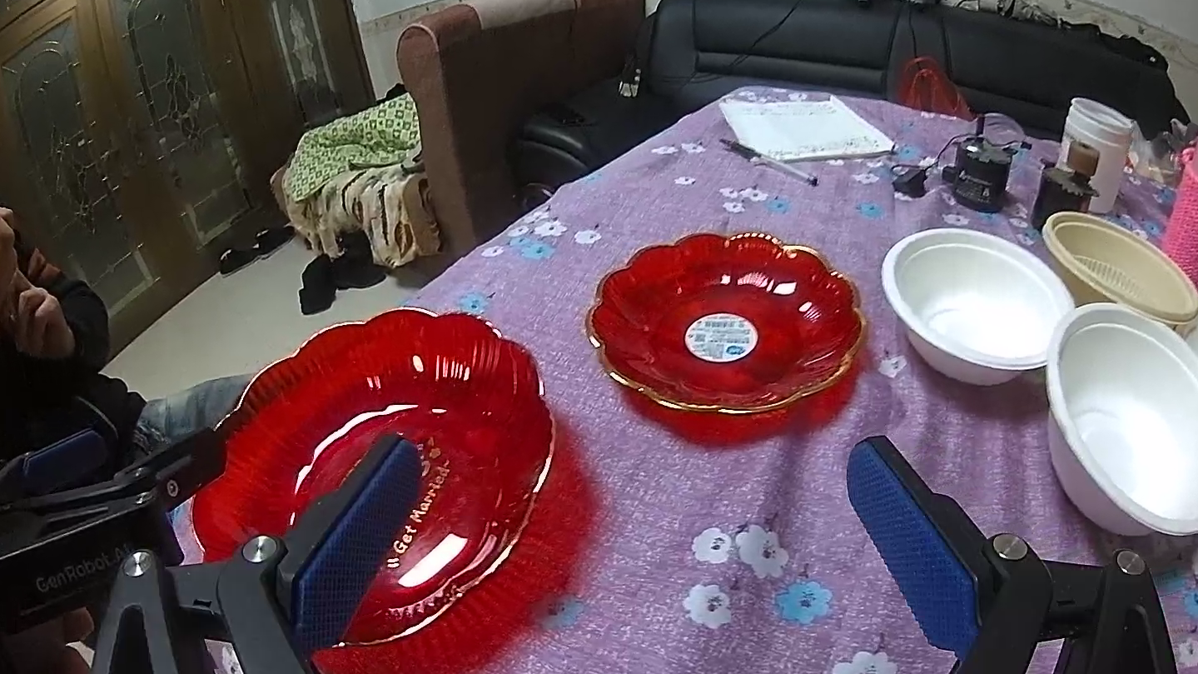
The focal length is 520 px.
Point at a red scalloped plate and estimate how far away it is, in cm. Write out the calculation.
Position in the image: (708, 322)
Endpoints: (587, 324), (864, 324)
Size in pixels = 864 - 587 = 277 px
Real size ≈ 16.0 cm
Distance = focal length * real size / size in pixels = 520 * 16.0 / 277 = 30.0 cm
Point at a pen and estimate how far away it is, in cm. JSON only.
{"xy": [741, 150], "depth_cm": 53.4}
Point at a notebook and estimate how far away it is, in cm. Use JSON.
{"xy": [810, 127], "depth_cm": 58.3}
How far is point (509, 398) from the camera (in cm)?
24.6
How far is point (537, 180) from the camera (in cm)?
145.3
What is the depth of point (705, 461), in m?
0.239
